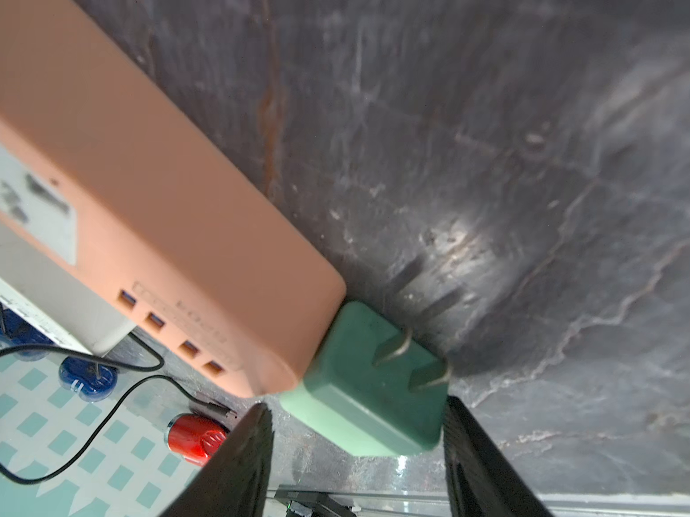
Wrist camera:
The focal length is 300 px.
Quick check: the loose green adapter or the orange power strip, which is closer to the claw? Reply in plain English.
Nearer: the loose green adapter

